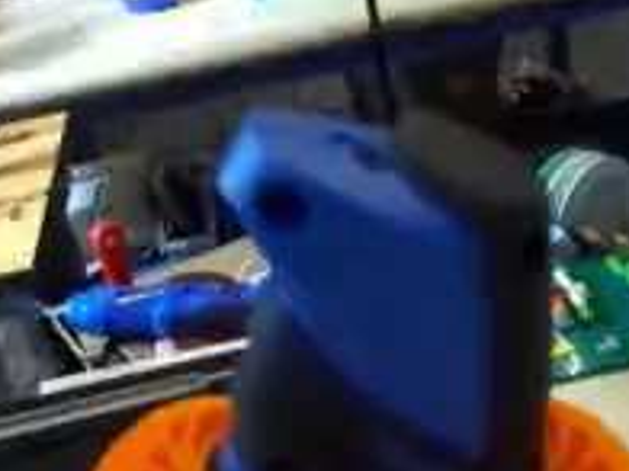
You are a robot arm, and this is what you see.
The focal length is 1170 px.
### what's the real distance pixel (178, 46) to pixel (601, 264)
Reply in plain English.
It's about 143 cm.

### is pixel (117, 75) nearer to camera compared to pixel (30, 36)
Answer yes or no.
yes

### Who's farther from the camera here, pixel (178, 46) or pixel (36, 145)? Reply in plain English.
It's pixel (178, 46).

